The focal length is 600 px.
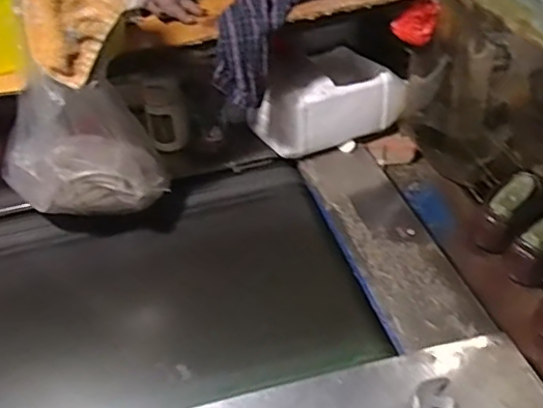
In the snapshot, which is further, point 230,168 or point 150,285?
point 230,168

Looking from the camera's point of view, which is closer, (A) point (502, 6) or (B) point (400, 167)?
(A) point (502, 6)

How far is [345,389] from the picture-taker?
0.696m

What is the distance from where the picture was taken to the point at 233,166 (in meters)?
1.092

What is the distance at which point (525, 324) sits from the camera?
88.9 cm

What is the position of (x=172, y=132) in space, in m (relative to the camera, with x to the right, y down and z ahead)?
(-0.185, -0.135, 1.115)

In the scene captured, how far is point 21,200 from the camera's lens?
1.022 metres

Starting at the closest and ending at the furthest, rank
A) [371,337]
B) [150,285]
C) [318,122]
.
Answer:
[371,337]
[150,285]
[318,122]

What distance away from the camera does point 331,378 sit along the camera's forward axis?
71.0cm

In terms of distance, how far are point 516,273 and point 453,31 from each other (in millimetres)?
384

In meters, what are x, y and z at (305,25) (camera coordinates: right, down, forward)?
(0.053, -0.281, 0.945)

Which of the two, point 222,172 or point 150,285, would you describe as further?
point 222,172

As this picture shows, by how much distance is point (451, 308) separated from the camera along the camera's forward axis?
2.637 ft

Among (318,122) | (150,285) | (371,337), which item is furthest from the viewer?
(318,122)

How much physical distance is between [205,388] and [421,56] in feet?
2.129

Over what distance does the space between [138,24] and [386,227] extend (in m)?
0.513

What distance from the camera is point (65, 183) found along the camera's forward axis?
2.818ft

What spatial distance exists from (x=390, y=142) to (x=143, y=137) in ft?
1.514

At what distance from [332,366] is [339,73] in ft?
2.311

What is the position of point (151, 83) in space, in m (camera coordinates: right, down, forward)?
(-0.214, -0.216, 1.066)

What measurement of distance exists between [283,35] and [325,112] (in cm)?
15.0

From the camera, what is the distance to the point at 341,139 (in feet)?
3.628

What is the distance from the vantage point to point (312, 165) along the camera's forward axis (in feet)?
3.567
